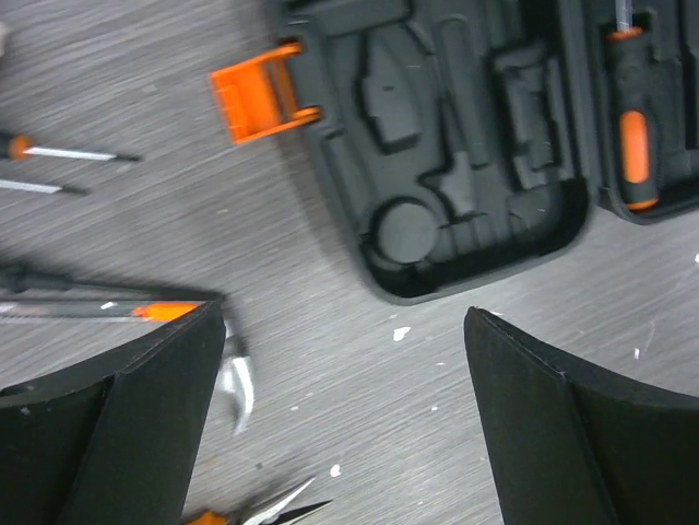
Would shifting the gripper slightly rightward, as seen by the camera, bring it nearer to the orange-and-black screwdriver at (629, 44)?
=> Yes.
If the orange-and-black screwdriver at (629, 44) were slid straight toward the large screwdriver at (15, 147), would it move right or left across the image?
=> Left.
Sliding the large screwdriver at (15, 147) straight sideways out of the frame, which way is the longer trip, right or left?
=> Right.
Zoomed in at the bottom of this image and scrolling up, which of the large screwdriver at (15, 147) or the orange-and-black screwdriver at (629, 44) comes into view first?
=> The large screwdriver.
